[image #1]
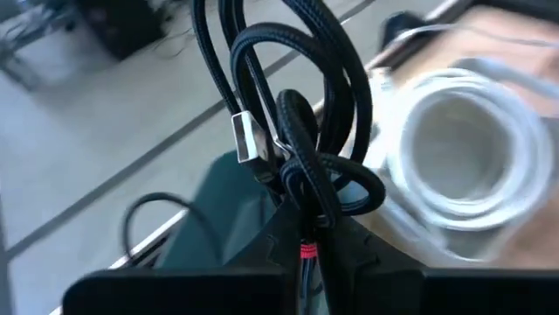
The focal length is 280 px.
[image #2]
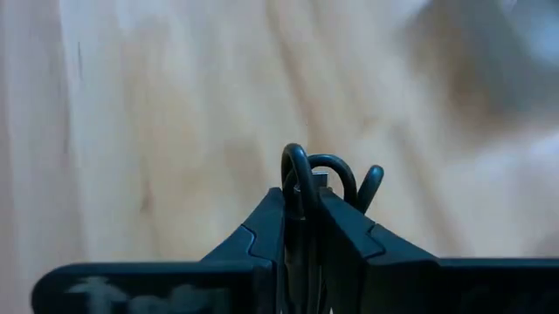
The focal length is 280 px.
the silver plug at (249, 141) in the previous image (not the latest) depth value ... 0.10 metres
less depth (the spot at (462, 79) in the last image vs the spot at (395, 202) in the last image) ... the spot at (395, 202) in the last image
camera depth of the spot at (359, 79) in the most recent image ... 0.24 metres
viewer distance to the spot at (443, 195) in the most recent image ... 0.22 metres
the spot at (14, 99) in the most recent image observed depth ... 0.22 metres
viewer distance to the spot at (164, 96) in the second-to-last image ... 1.99 metres
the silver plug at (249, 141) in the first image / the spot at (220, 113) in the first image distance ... 1.76 metres
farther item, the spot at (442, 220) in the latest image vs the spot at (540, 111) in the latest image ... the spot at (540, 111) in the latest image
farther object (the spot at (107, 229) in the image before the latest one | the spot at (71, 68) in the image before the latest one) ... the spot at (71, 68) in the image before the latest one
